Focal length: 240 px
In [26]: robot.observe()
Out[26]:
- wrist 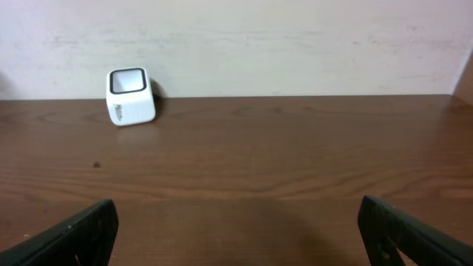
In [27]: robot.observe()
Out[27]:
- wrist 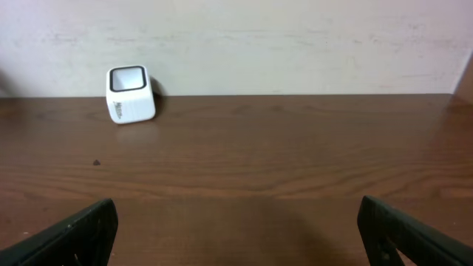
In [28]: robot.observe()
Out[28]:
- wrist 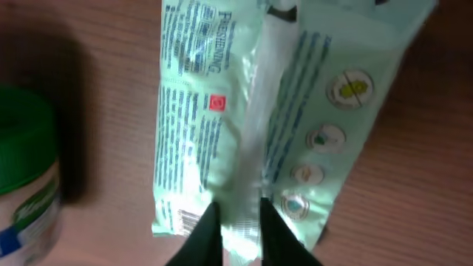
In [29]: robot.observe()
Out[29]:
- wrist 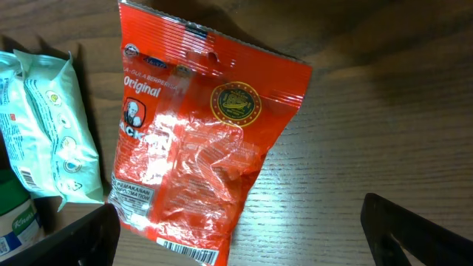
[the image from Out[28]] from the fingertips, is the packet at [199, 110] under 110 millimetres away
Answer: yes
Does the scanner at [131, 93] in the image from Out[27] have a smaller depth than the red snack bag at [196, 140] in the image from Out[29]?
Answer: no
